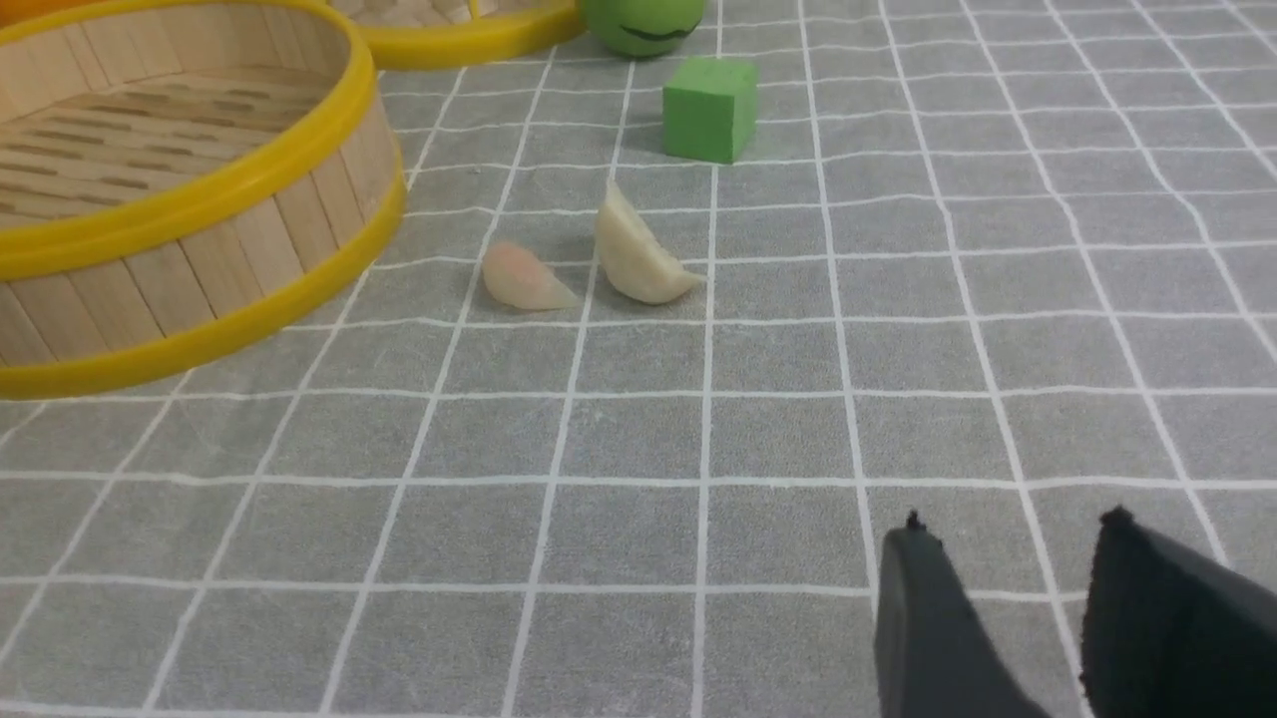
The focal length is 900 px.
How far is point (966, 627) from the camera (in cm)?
8.8
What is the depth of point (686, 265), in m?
0.377
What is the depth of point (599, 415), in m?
0.314
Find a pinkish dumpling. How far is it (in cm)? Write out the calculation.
Location: (525, 277)
Edges: (486, 251), (551, 309)
Size in pixels = √((551 - 486)² + (309 - 251)²) = 87 px
Real size ≈ 3.5 cm
Depth = focal length × real size / size in pixels = 900 × 3.5 / 87 = 36.2 cm
